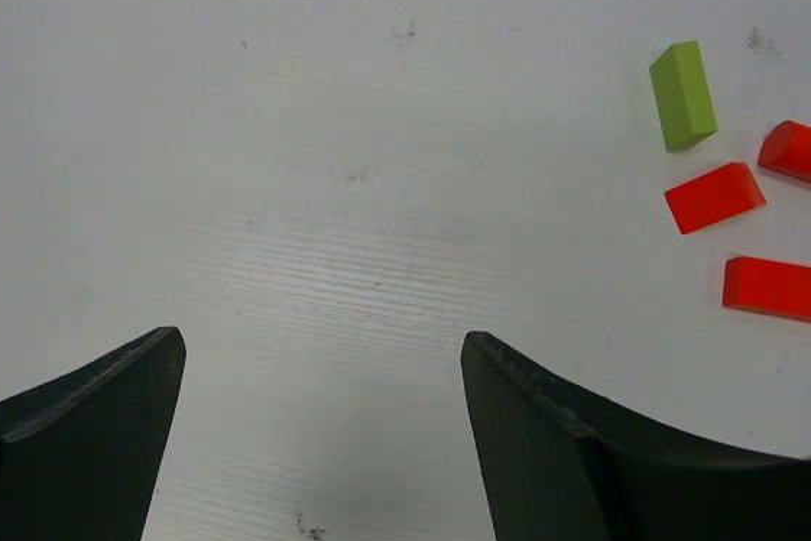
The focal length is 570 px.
The arm's lateral step to align the jaws with the red block seen at 726,193 is 7.8 inches to the right.
